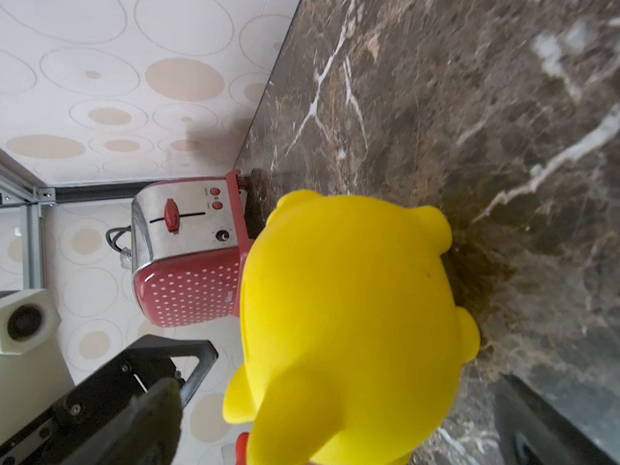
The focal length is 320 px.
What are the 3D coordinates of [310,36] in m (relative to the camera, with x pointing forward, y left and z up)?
(0.284, -0.001, 0.167)

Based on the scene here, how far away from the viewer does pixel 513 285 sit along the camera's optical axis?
5.12 inches

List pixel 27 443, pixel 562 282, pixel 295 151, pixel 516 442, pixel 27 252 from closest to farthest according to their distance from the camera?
1. pixel 516 442
2. pixel 562 282
3. pixel 27 443
4. pixel 295 151
5. pixel 27 252

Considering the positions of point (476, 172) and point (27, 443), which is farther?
point (27, 443)

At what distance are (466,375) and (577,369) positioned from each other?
58mm

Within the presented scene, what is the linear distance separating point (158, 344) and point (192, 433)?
0.690 metres

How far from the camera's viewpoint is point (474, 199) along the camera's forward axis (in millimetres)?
142

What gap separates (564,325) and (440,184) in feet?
0.256

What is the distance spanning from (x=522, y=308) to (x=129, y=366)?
0.285 meters

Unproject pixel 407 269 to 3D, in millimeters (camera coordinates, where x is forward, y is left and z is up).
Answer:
(124, -39, -13)

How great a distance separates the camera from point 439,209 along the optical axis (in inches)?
6.43

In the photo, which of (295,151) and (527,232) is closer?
(527,232)

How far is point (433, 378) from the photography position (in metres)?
0.121

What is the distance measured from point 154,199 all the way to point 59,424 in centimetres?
35.3

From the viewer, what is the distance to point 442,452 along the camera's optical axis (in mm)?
187

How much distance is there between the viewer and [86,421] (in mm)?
243

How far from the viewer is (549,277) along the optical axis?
11.6 cm

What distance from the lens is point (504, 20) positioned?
0.117 metres

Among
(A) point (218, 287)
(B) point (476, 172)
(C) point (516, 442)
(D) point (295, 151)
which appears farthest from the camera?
(A) point (218, 287)

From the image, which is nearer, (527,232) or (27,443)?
(527,232)

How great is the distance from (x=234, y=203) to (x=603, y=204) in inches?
20.22

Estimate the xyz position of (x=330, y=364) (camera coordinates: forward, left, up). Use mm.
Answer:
(117, -8, -43)

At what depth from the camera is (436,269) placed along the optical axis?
13.4 centimetres
